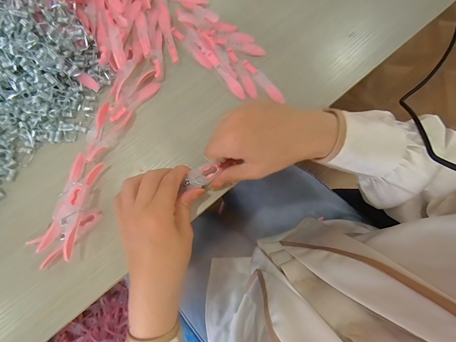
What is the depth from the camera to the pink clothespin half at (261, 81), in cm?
33.5
